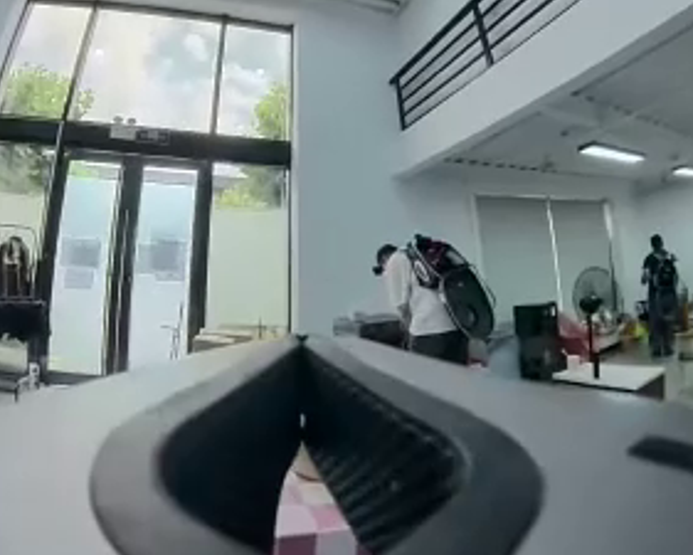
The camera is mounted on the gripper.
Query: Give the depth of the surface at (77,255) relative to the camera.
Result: The depth is 3234 mm.
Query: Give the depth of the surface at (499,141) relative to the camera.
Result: The depth is 3848 mm.
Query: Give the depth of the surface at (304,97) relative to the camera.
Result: The depth is 3905 mm.
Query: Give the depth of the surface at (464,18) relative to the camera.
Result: The depth is 3029 mm.
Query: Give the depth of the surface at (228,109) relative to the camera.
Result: The depth is 3766 mm.
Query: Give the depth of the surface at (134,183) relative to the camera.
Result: The depth is 3410 mm.
